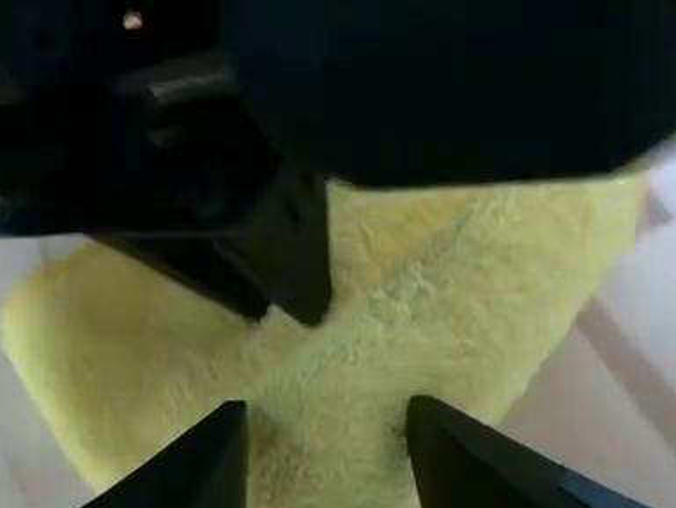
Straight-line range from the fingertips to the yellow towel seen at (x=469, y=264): four centimetres.
